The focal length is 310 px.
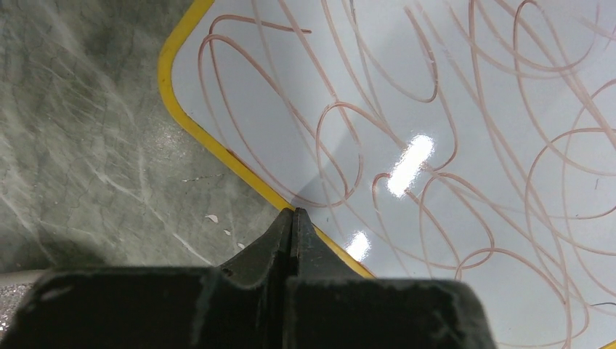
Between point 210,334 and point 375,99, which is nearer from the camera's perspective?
point 210,334

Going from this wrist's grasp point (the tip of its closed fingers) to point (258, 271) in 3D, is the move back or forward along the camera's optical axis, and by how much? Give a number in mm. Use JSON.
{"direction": "back", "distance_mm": 73}

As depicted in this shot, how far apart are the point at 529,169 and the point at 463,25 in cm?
7.2

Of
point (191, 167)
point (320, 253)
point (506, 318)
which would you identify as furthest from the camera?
point (506, 318)

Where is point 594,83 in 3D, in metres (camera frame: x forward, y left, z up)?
(0.128, -0.118, 0.038)

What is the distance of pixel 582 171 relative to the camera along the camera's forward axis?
14.1cm

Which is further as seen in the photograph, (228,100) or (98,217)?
(98,217)

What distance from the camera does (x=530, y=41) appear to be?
12.3 centimetres

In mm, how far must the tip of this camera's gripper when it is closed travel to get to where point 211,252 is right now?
55

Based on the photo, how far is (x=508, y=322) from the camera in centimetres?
17.6

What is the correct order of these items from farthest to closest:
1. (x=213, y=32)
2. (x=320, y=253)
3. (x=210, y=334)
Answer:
(x=213, y=32)
(x=320, y=253)
(x=210, y=334)

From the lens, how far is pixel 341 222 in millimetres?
156

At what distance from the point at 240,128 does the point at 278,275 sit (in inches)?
3.29

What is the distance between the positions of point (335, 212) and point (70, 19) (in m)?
0.142

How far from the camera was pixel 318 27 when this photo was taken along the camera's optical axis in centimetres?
12.5

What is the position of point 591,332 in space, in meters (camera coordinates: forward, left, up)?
(0.176, -0.161, -0.088)

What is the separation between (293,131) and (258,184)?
3.1cm

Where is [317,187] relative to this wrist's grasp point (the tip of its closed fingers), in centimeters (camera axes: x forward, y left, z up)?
(0.0, -1.1, 1.2)

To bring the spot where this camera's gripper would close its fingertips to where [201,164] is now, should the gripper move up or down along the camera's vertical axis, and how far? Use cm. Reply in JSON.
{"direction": "up", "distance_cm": 2.3}

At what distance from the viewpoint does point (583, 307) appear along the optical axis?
169 mm

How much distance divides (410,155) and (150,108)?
0.120 metres

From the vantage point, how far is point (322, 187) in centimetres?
14.9

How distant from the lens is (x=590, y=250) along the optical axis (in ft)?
0.512

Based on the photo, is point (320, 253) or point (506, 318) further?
point (506, 318)

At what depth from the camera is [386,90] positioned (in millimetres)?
132

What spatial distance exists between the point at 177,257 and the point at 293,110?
4.08 inches

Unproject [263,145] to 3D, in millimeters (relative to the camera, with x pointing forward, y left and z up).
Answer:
(144, 20, 14)
